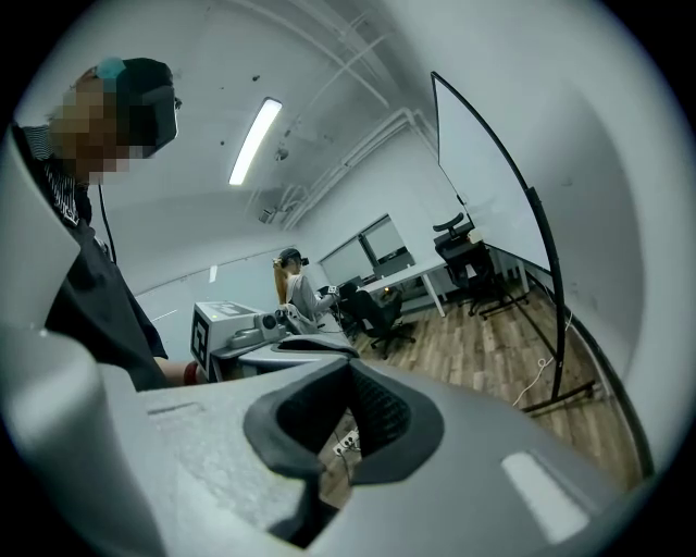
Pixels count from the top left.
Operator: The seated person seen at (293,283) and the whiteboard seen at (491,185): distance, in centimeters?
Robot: About 134.4cm.
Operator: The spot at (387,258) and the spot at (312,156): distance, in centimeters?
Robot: About 242.7cm.
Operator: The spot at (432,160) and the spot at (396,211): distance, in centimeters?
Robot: About 102.9cm.
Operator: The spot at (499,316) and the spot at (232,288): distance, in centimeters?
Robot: About 405.8cm.
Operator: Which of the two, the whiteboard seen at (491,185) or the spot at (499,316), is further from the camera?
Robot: Probably the spot at (499,316).
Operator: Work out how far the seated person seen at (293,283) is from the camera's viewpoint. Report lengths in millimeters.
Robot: That's 1170mm.
